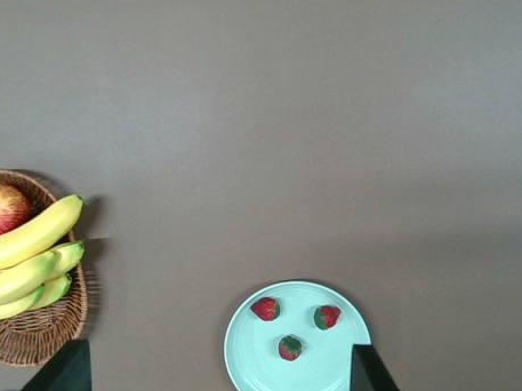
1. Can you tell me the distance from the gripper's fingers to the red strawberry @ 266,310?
438 millimeters.
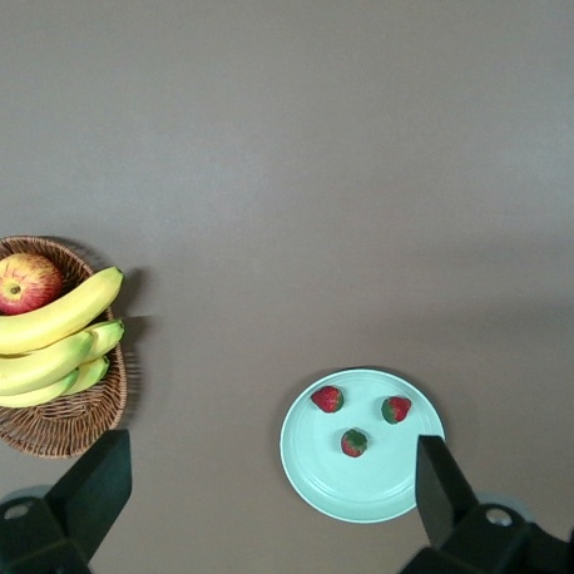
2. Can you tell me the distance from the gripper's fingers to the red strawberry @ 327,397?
424 millimeters.
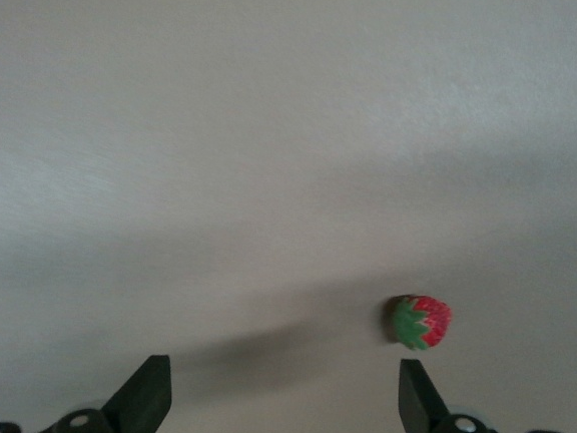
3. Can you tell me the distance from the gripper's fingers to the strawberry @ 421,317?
92 millimeters.
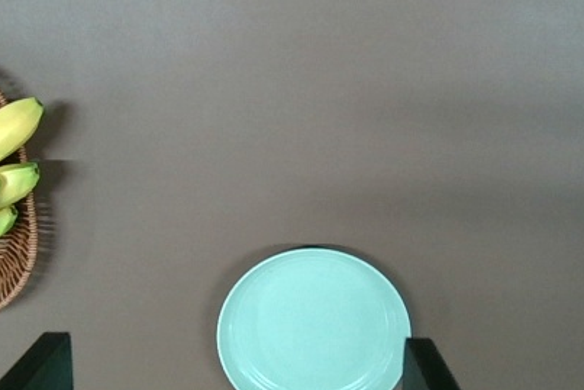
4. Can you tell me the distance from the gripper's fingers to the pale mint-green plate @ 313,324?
448 millimeters.
